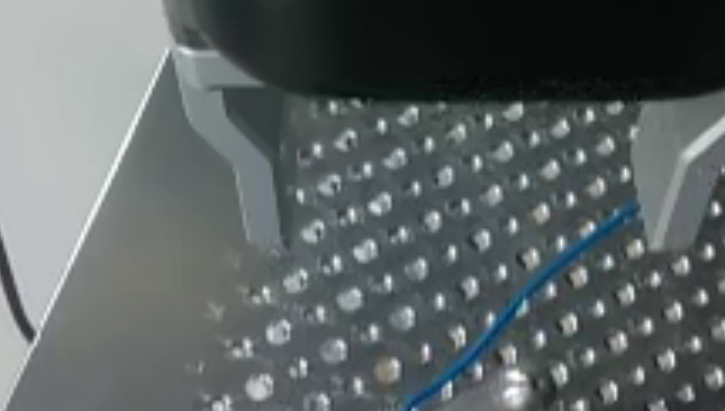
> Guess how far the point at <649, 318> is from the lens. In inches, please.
about 15.3 inches
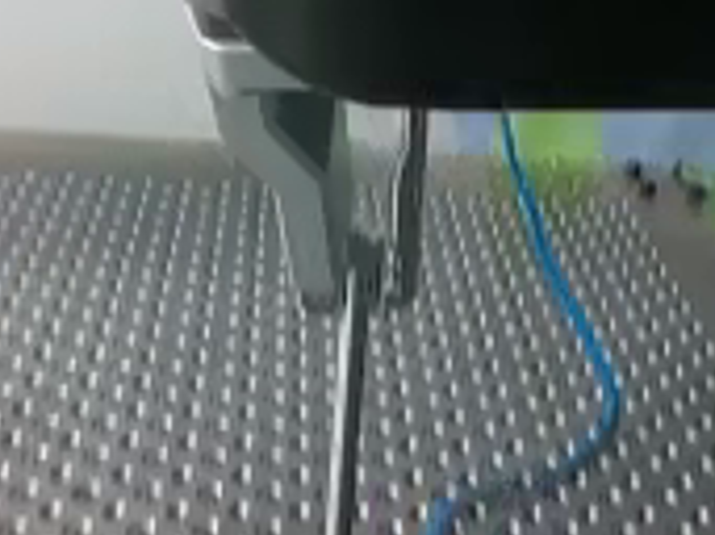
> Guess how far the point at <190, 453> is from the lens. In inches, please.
about 18.1 inches
